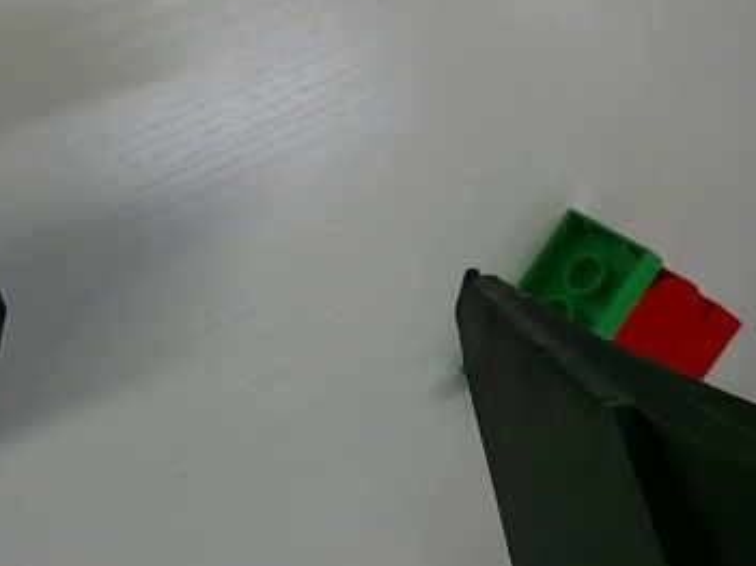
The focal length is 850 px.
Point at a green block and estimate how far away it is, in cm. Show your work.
Pixel: (589, 272)
Opposite edges: (546, 246), (636, 300)
Apparent span = sqrt((636 - 546)^2 + (300 - 246)^2) = 105 px
Real span: about 3.2 cm
Depth = focal length * real span / apparent span = 850 * 3.2 / 105 = 25.9 cm
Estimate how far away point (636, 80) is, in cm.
25.8
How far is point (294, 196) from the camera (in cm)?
21.7
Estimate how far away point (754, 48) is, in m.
0.28
